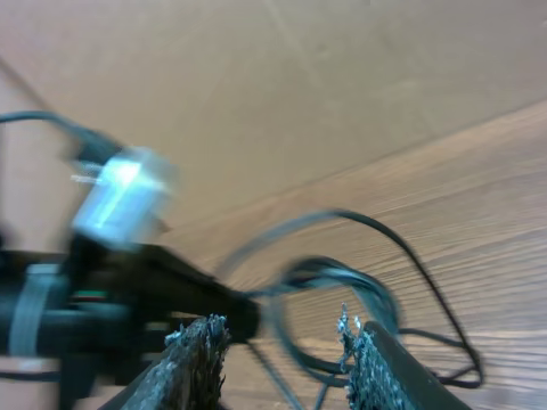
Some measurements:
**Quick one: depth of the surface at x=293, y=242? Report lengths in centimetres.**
67.0 cm

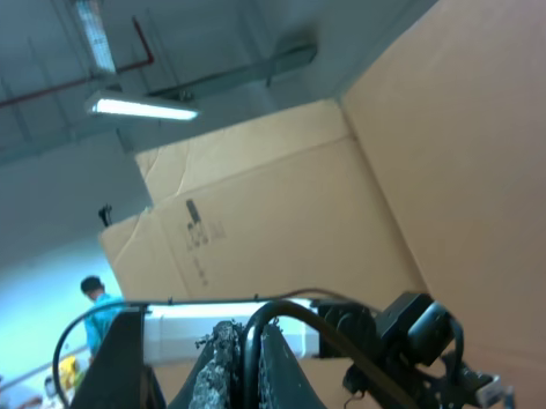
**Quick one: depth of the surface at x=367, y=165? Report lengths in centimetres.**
117.2 cm

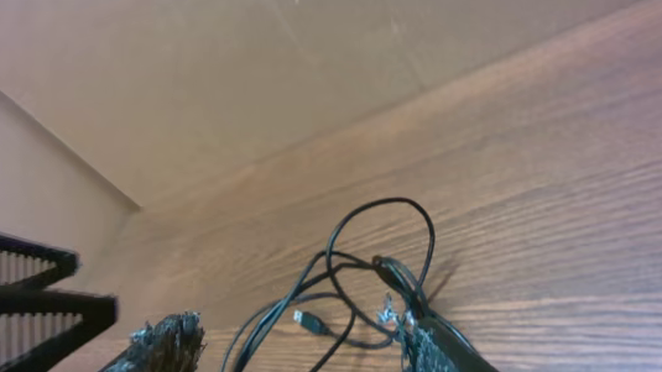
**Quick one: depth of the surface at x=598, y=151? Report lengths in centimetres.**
39.1 cm

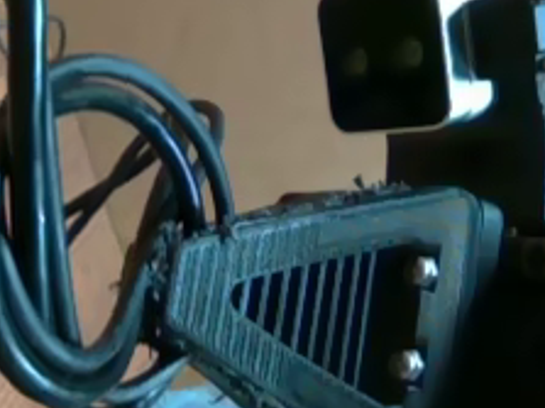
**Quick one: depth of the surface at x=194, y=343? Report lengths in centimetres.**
15.1 cm

